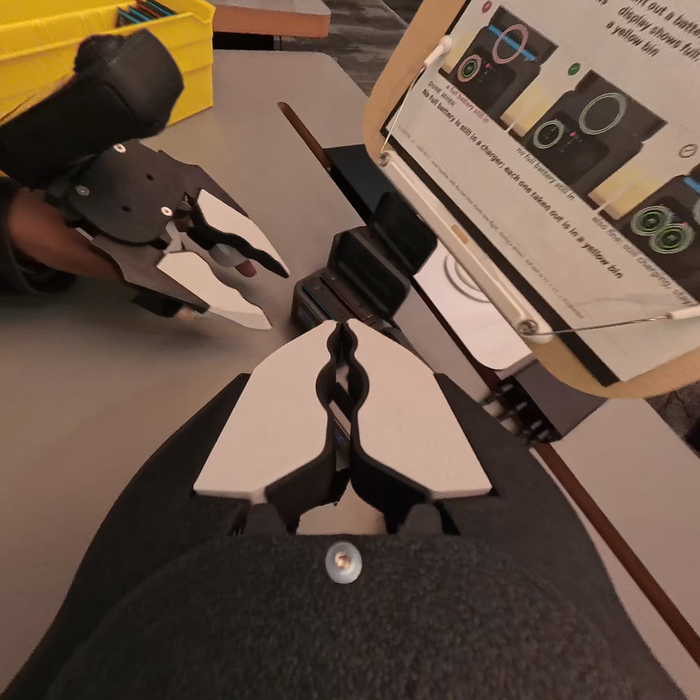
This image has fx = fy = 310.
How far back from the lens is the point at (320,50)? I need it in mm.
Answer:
Looks like 2147 mm.
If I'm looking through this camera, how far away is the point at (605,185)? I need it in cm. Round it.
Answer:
20 cm.
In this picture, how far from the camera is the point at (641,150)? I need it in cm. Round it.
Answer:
Its depth is about 19 cm.
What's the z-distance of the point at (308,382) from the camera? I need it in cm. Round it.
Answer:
9 cm from the camera.
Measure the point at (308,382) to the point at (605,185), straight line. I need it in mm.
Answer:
I get 235 mm.
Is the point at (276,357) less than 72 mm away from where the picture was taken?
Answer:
nope
